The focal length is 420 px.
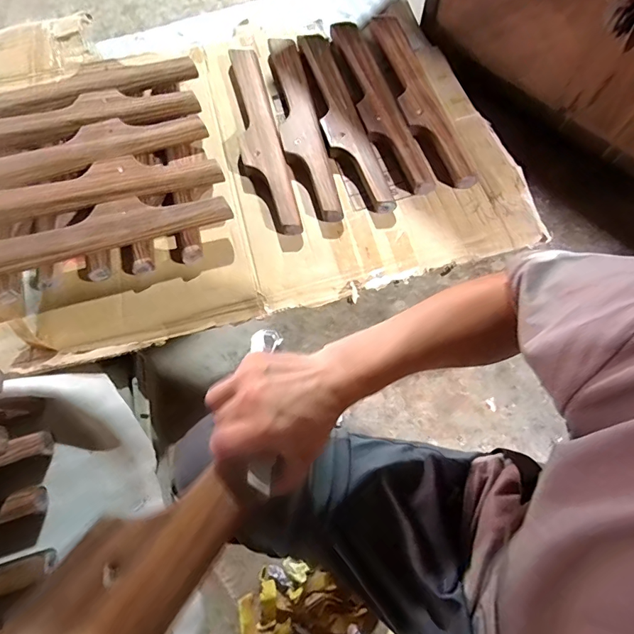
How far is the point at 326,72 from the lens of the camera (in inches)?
41.97

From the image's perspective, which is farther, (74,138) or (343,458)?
(74,138)

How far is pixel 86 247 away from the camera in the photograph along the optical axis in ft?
2.751

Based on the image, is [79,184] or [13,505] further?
[79,184]

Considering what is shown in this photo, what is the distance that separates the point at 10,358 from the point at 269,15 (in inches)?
45.50

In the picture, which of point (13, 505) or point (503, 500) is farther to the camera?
point (13, 505)

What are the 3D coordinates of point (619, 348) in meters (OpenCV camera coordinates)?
(0.167, 0.017, 0.236)

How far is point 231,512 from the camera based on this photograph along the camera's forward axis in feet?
1.107

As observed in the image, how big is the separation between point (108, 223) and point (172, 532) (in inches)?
27.69

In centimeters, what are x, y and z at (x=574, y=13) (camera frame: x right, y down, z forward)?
(57.9, -68.5, 96.3)

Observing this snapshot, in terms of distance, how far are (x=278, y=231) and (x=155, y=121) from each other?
408mm

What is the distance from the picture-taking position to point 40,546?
69.4 cm

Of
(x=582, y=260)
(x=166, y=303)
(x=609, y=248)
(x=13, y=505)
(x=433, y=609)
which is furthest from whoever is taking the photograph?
(x=609, y=248)

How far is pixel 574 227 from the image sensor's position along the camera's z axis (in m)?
1.075

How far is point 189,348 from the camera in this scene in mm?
953

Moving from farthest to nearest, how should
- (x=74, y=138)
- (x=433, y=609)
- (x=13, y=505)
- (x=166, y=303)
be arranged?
(x=74, y=138)
(x=166, y=303)
(x=13, y=505)
(x=433, y=609)

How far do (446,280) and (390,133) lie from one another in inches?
14.86

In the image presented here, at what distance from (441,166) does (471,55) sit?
56.7 centimetres

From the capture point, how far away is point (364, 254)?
0.887 m

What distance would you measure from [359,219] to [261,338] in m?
0.580

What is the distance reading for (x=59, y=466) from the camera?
73.1cm

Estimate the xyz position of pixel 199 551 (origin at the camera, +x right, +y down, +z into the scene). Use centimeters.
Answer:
(-9.1, 18.0, 31.8)

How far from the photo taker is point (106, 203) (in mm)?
859
